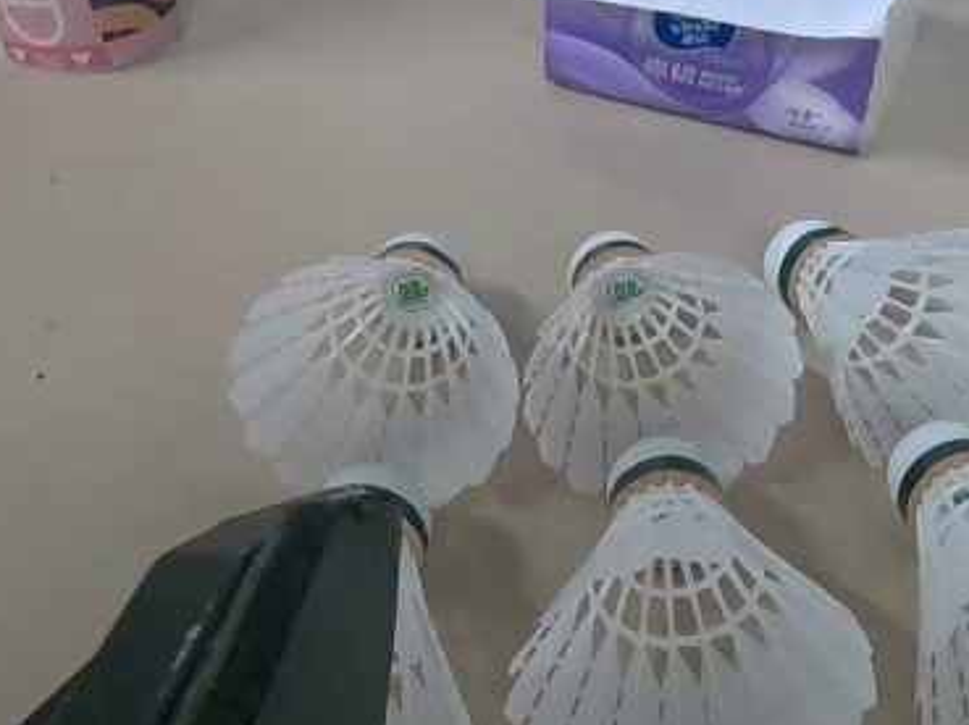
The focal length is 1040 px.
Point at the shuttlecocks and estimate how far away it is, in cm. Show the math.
Location: (663, 355)
Edge pixels: (527, 375), (799, 359)
Size in the image = √((799 − 527)² + (375 − 359)²) = 272 px
Physical size ≈ 6.4 cm
Depth = focal length × physical size / size in the image = 1040 × 6.4 / 272 = 24.5 cm
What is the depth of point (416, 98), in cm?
36.6
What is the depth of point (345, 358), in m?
0.234
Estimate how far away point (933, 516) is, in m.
0.205
